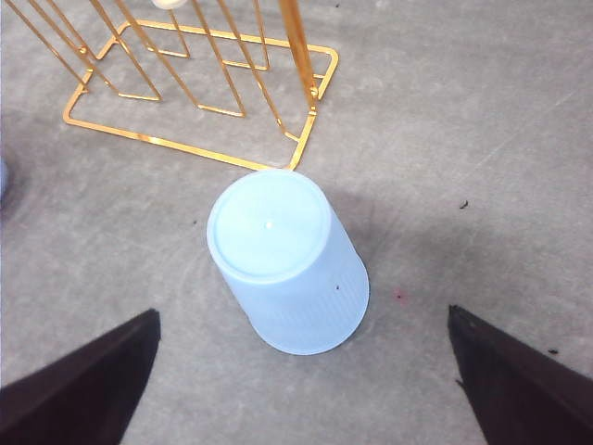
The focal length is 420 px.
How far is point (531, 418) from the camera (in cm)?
8.5
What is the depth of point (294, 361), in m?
0.263
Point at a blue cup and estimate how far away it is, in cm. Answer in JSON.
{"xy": [284, 255], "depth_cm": 17.7}
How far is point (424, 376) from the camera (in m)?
0.248
